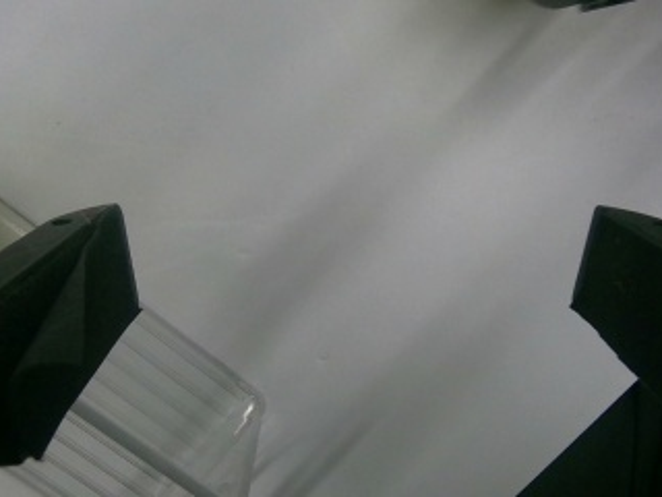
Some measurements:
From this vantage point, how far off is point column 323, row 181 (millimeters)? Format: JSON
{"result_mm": 181}
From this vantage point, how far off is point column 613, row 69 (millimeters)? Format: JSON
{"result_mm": 180}
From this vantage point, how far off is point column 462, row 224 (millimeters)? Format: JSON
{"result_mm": 186}
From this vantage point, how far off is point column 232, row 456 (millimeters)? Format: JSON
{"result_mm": 196}
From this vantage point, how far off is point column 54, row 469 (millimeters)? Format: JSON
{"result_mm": 193}
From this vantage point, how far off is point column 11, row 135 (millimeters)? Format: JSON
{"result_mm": 172}
